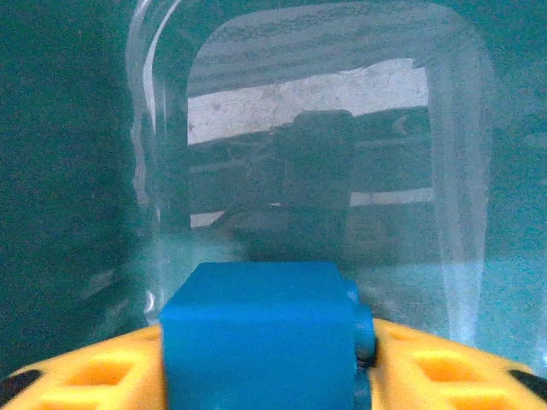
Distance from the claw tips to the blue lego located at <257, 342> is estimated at 2.6 centimeters.
